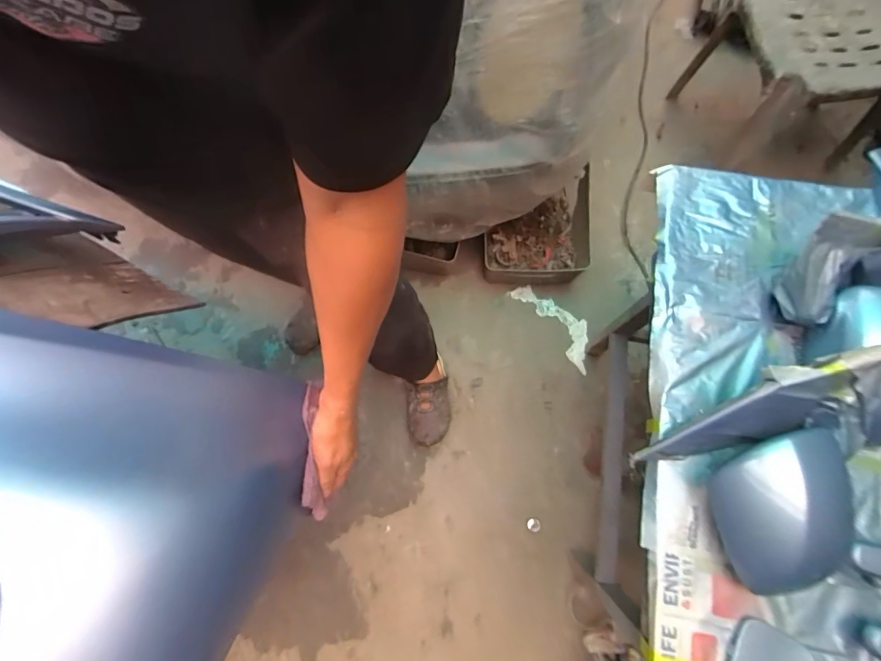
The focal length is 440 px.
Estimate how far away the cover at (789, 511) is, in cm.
48.7
